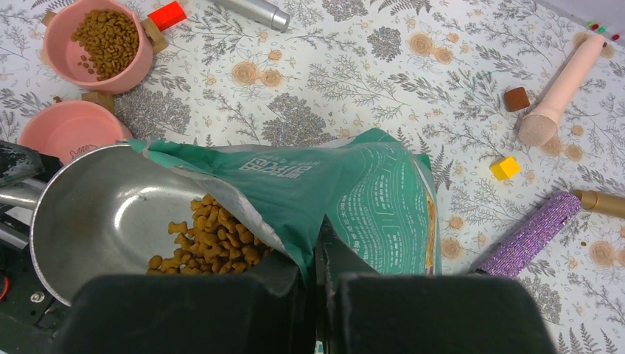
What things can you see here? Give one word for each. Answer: Bowls, kibble, pan, bag, blocks, stick, tablecloth
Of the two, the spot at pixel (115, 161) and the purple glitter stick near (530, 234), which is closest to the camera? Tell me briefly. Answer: The spot at pixel (115, 161) is nearer.
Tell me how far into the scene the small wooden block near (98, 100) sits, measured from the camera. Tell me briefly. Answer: About 42.5 centimeters from the camera.
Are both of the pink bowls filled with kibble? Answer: No, only one is.
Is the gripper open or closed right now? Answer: Closed, pinching the green bag
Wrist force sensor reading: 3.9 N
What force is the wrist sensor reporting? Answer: 3.9 N
